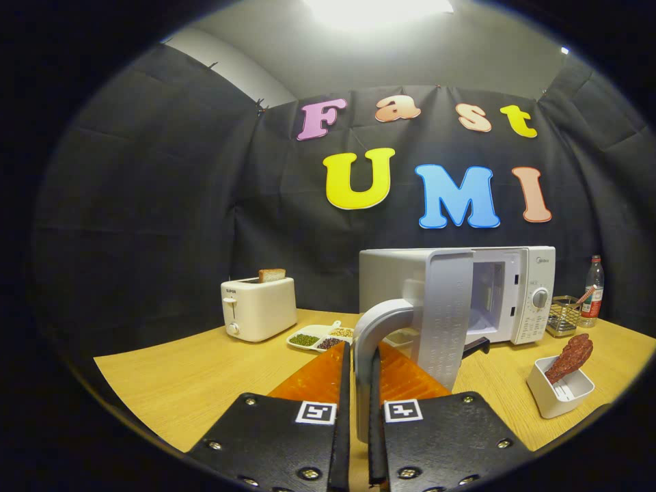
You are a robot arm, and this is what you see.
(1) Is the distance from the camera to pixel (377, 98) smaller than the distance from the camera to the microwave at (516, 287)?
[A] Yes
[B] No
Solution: B
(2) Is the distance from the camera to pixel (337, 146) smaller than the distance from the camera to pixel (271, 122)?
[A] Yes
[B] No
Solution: A
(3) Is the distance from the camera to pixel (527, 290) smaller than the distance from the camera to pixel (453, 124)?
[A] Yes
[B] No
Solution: A
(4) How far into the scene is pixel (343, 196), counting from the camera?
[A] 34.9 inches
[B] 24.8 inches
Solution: A
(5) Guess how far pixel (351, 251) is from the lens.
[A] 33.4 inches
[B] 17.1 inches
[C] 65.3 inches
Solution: A
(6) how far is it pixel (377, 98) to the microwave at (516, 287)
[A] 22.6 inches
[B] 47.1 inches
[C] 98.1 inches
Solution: B
